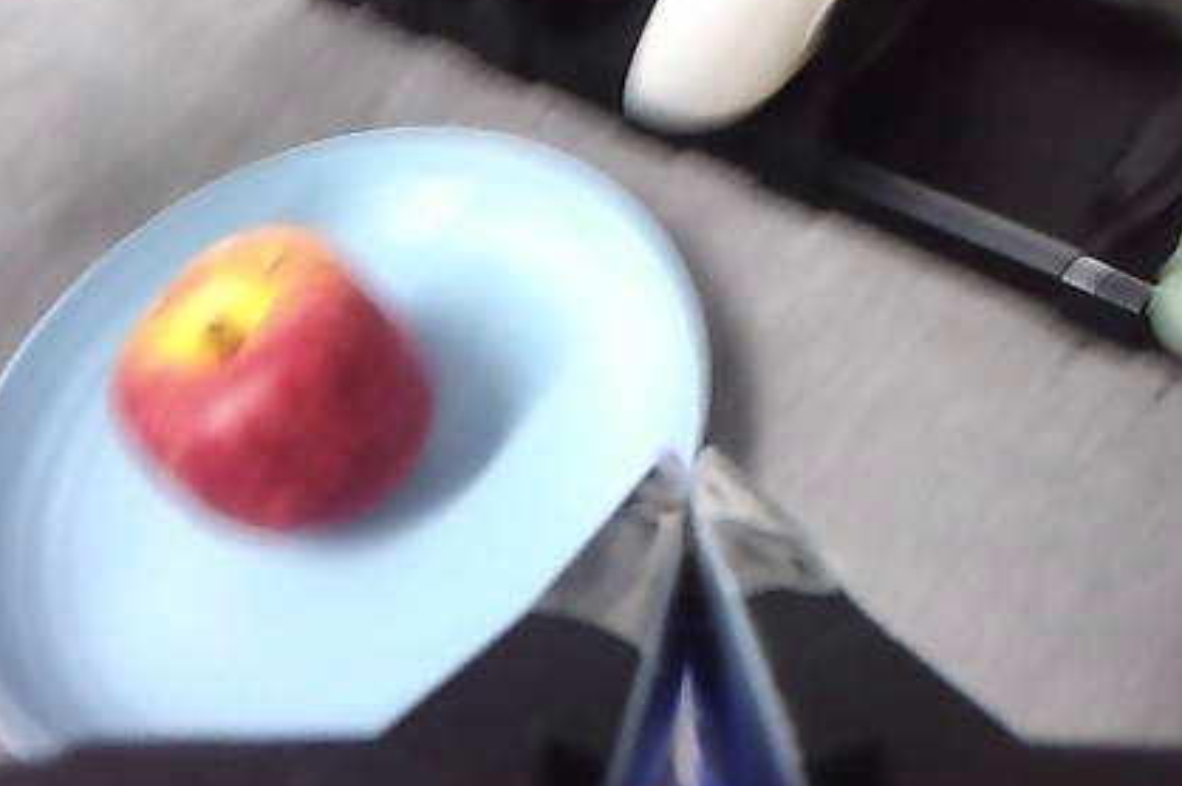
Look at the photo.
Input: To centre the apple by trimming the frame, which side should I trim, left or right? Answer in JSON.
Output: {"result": "right"}
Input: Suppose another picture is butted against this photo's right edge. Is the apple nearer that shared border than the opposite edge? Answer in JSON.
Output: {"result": "no"}
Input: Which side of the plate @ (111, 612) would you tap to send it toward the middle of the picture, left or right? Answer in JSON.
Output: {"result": "left"}
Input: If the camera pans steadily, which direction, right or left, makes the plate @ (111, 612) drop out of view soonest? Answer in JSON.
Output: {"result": "right"}
